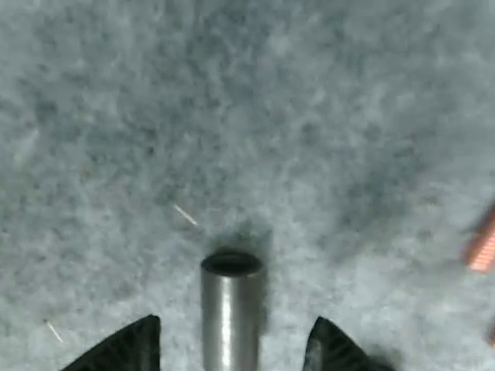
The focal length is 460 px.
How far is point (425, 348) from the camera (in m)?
0.156
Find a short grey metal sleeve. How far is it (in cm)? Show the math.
Position in the image: (232, 313)
Edge pixels: (201, 315), (261, 315)
Size in pixels = 261 - 201 = 60 px
Actual size ≈ 1.7 cm
Distance = focal length · actual size / size in pixels = 460 · 1.7 / 60 = 13.0 cm
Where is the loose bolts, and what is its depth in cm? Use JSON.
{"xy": [487, 239], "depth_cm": 13.8}
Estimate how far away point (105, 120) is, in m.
0.122
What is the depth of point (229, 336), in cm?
13.2
